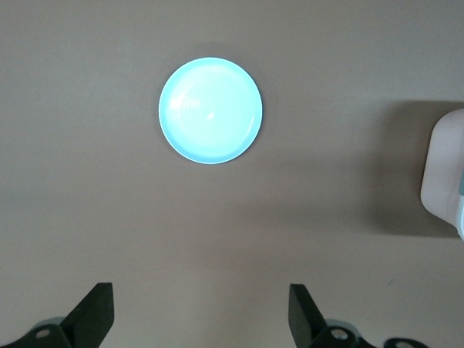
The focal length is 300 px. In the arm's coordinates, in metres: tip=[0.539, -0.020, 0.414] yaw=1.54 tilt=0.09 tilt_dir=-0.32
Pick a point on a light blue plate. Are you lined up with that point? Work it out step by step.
Light blue plate: pixel (211, 102)
Going straight down, the gripper lands at: (220, 182)
Offset right in the image ≈ -0.013 m
Offset up in the image ≈ 0.151 m
Image right, in the arm's axes = (cos(yaw), sin(yaw)) = (cos(1.54), sin(1.54)) = (0.031, 1.000)
Image up, in the arm's axes = (-sin(yaw), cos(yaw)) = (-1.000, 0.031)
Move = offset right × image right + offset up × image up = -0.013 × (0.031, 1.000) + 0.151 × (-1.000, 0.031) = (-0.151, -0.008) m
New position = tip + move = (0.539, -0.020) + (-0.151, -0.008) = (0.388, -0.028) m
Distance to move = √((-0.151)² + (-0.008)²) = 0.151 m
Lined up (within 0.02 m)? 0.151 ≥ 0.02, so no
